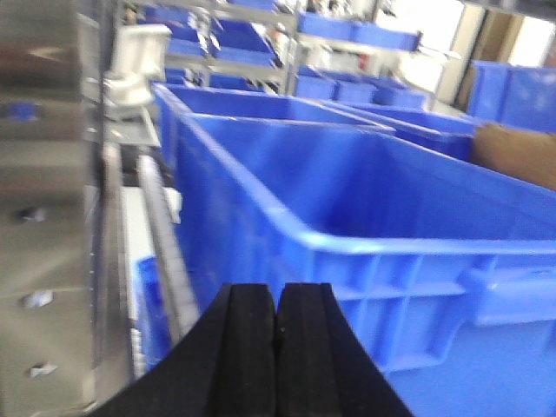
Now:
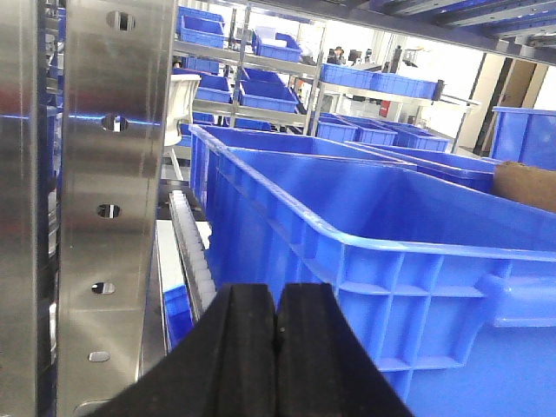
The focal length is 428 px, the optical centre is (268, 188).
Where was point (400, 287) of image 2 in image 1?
[375, 288]
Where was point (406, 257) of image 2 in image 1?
[381, 259]
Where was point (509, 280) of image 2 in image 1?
[493, 273]
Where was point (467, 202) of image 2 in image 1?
[446, 170]
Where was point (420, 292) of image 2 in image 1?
[397, 292]
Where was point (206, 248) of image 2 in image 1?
[176, 222]
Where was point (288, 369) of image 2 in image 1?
on the gripper
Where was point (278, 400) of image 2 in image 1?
on the gripper
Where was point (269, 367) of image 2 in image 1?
on the gripper
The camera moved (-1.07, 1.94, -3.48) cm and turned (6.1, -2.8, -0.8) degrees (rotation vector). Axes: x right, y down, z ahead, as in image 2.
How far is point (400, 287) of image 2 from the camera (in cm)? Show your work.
In image 1: (375, 288)
Lens distortion: small
Corrected for the turn = (375, 288) rotated by (-6.1, 2.8, 0.8) degrees = (400, 341)
Parallax in y = 341 − 287 = 54 px
Pixels from centre = 341 − 188 = 153 px
Depth = (focal length × move down − pixels from centre × move ahead) / parallax = (428 × 1.94 − 153 × (-3.48)) / 54 = (830.32 − (-532.44)) / 54 = 1362.76 / 54 = 25.2 cm
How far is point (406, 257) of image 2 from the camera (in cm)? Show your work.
In image 1: (381, 259)
Lens distortion: small
Corrected for the turn = (381, 259) rotated by (-6.1, 2.8, 0.8) degrees = (405, 310)
Parallax in y = 310 − 257 = 53 px
Pixels from centre = 310 − 188 = 122 px
Depth = (focal length × move down − pixels from centre × move ahead) / parallax = (428 × 1.94 − 122 × (-3.48)) / 53 = (830.32 − (-424.56)) / 53 = 1254.88 / 53 = 23.7 cm
